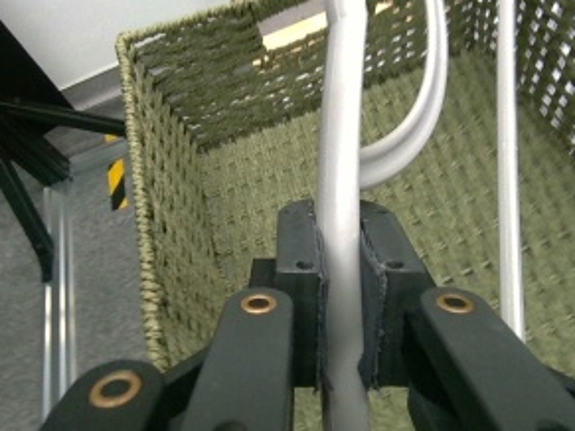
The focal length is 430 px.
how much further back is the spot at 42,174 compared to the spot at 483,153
approximately 920 mm

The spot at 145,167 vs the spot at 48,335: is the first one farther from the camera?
no

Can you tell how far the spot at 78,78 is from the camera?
approximately 1352 mm

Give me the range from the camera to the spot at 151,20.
approximately 1302 mm

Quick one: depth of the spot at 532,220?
approximately 268 mm

